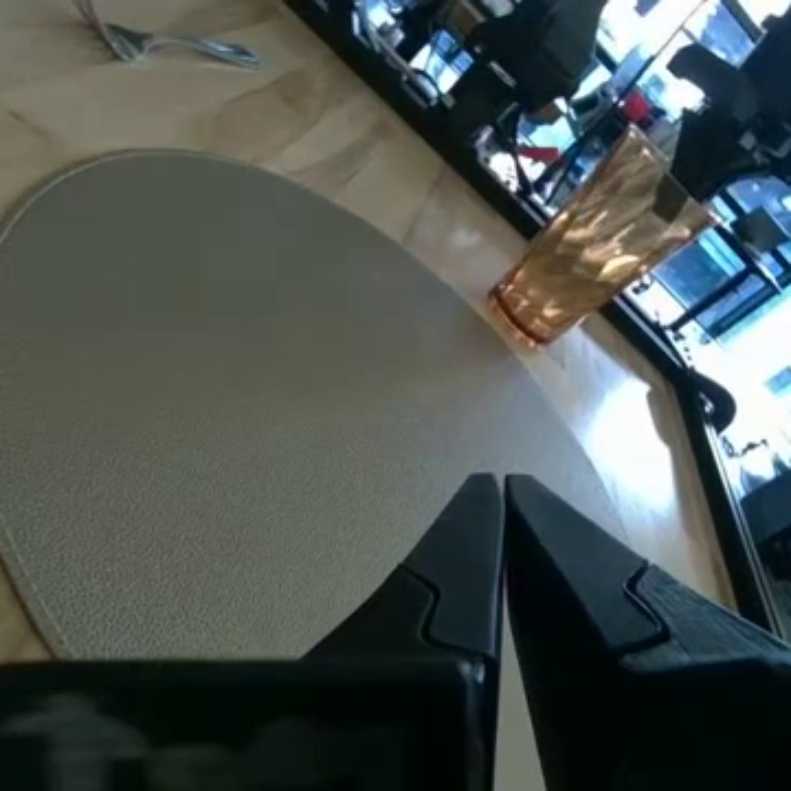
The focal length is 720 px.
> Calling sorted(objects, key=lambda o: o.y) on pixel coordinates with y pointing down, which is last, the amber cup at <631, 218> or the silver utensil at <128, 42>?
The amber cup
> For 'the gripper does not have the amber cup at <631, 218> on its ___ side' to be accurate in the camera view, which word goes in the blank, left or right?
Left
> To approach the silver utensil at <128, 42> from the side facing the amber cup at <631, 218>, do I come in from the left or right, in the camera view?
Right
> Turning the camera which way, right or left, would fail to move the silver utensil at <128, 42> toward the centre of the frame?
Right
